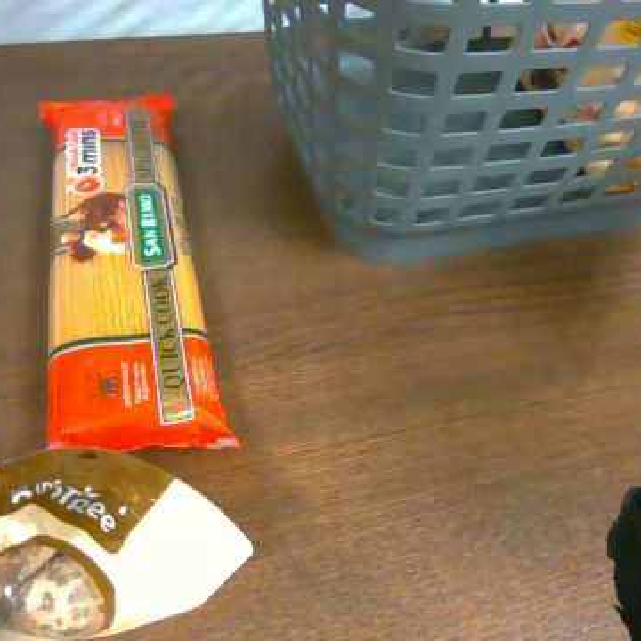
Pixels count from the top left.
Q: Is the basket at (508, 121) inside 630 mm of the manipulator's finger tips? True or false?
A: true
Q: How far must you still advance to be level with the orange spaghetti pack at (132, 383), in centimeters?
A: 17.5 cm
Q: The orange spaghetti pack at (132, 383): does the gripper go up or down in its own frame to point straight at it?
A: down
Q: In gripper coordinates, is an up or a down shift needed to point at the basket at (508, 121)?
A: up
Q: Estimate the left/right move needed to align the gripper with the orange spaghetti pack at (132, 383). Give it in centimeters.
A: 9.4 cm to the left
